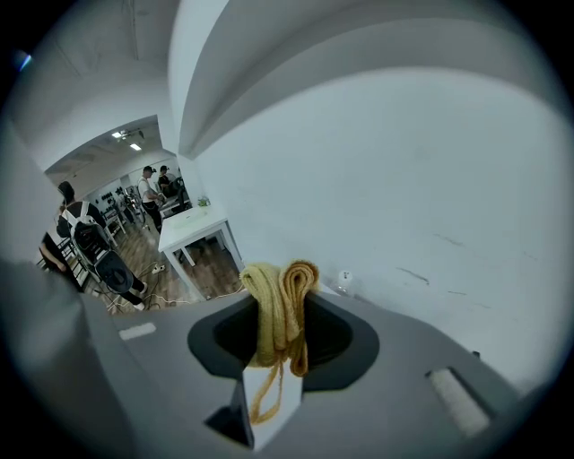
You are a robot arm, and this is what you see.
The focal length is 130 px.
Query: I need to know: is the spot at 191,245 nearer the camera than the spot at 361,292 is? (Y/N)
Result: N
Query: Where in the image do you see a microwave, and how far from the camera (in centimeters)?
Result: I'd need a view that shows the microwave, and this one doesn't.
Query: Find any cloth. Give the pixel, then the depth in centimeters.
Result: 278,308, 8.0 cm
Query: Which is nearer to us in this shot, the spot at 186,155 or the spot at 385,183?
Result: the spot at 385,183
